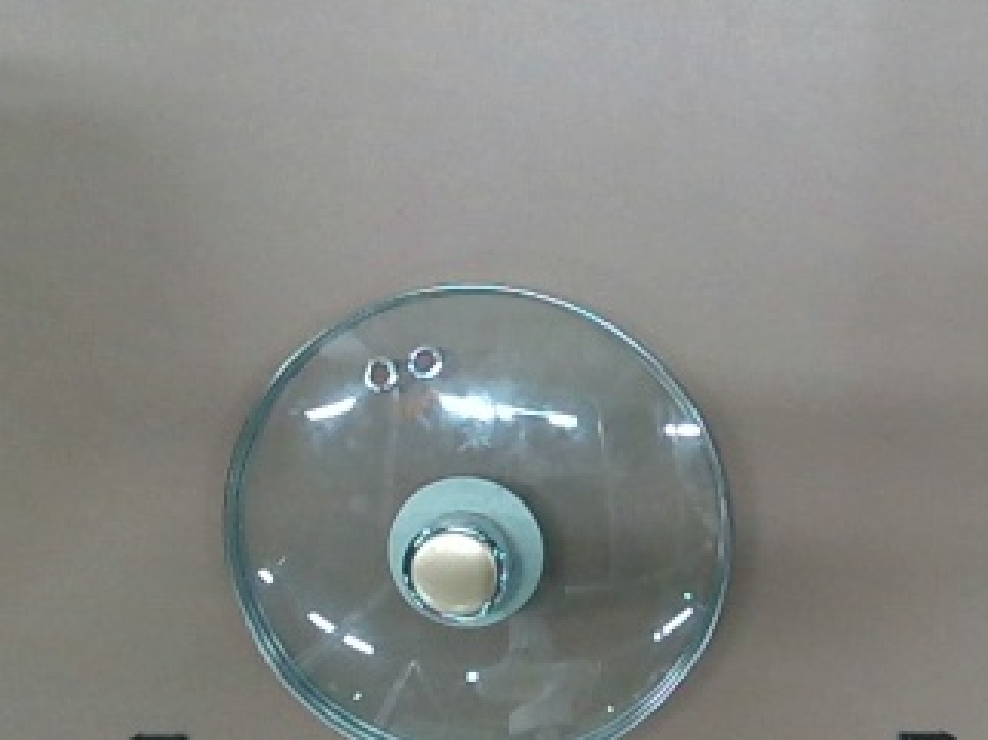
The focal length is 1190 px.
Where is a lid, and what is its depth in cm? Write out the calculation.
Position in the image: (480, 505)
Edges: (228, 531), (728, 531)
Size in the image = 728 - 228 = 500 px
Physical size ~ 23.7 cm
Depth = focal length * physical size / size in the image = 1190 * 23.7 / 500 = 56.4 cm
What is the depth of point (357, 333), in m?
0.555
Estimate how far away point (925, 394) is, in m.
0.552
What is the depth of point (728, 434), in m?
0.557
